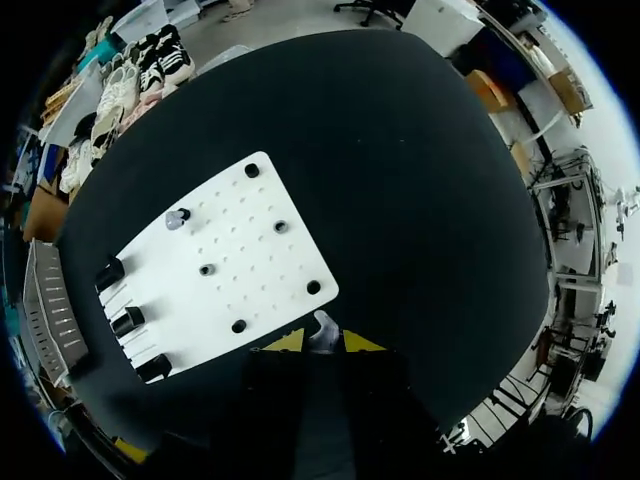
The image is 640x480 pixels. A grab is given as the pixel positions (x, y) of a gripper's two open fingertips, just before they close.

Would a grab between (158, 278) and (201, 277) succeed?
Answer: No

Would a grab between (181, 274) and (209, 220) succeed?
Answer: No

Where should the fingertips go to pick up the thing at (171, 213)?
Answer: [[170, 247], [201, 194]]

